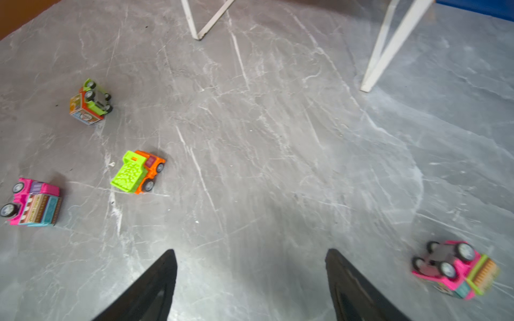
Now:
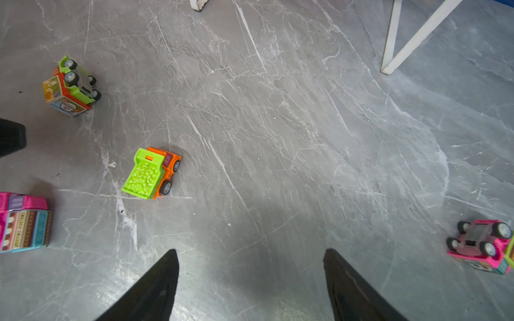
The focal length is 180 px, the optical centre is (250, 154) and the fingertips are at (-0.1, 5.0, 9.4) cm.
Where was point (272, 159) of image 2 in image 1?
[243, 167]
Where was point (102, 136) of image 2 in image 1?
[108, 141]
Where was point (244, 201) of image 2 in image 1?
[213, 202]
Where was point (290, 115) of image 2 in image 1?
[265, 128]
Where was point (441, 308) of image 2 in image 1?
out of view
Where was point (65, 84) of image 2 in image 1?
[85, 100]
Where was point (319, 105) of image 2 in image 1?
[294, 120]
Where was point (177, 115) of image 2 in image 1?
[168, 126]
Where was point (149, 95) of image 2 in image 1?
[148, 109]
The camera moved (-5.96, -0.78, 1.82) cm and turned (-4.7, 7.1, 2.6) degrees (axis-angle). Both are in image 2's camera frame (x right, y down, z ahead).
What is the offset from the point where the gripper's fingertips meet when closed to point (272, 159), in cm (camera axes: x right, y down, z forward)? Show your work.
Match in image 1: (243, 167)
Lens distortion: small
Without the rotation = (243, 167) rotated by (4.7, -7.1, -2.6) degrees = (221, 153)
Shift in x = 221 - 272 = -51 px
Pixels from centre = 221 - 250 = -29 px
Depth = (focal length * move right - pixels from centre * move ahead) / shift = (180 * (-5.96) - (-29) * 1.82) / (-51) = (-1072.8 - (-52.78)) / (-51) = -1020.02 / (-51) = 20.0 cm
Right of the camera = (x - centre x) * depth / focal length = (272 - 250) * 20.0 / 180 = 2.4 cm
Down from the camera = (y - centre y) * depth / focal length = (159 - 154) * 20.0 / 180 = 0.6 cm
From the fingertips = (right, down, depth) - fingertips = (2.4, 0.6, 20.0) - (-0.1, 5.0, 9.4) = (2.5, -4.4, 10.6) cm
Between the fingers? no
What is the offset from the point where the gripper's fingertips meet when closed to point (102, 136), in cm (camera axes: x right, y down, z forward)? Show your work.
Match in image 1: (108, 141)
Lens distortion: small
Without the rotation = (108, 141) rotated by (4.7, -7.1, -2.6) degrees = (65, 131)
Shift in x = 65 - 102 = -37 px
Pixels from centre = 65 - 250 = -185 px
Depth = (focal length * move right - pixels from centre * move ahead) / shift = (180 * (-5.96) - (-185) * 1.82) / (-37) = (-1072.8 - (-336.7)) / (-37) = -736.1 / (-37) = 19.9 cm
Right of the camera = (x - centre x) * depth / focal length = (102 - 250) * 19.9 / 180 = -16.4 cm
Down from the camera = (y - centre y) * depth / focal length = (136 - 154) * 19.9 / 180 = -2.0 cm
From the fingertips = (right, down, depth) - fingertips = (-16.4, -2.0, 19.9) - (-0.1, 5.0, 9.4) = (-16.3, -7.0, 10.5) cm
Between the fingers? no
